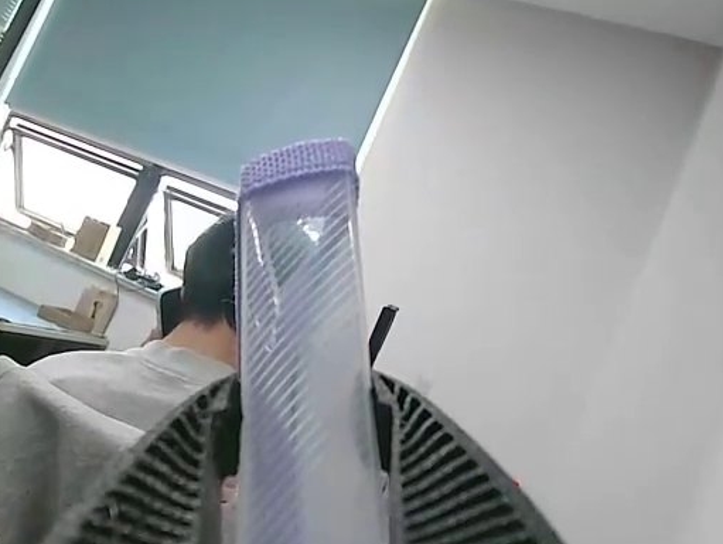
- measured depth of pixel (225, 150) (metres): 2.43
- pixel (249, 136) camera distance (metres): 2.41
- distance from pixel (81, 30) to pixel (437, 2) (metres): 1.48
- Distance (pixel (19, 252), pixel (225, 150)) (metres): 1.02
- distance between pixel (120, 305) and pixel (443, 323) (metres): 1.31
